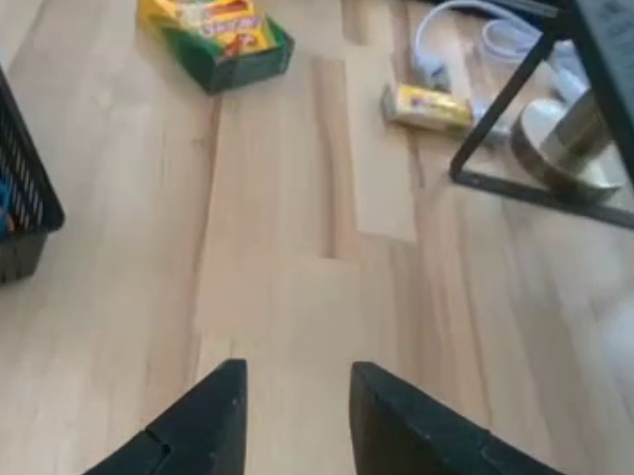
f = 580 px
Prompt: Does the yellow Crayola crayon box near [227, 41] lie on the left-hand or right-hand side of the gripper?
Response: left

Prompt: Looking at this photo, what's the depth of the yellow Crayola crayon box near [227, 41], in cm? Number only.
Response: 39.2

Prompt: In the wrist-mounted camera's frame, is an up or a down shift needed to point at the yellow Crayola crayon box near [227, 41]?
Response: up

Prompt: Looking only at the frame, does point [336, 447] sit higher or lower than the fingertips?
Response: lower

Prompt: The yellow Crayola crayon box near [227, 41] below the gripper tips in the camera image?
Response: no

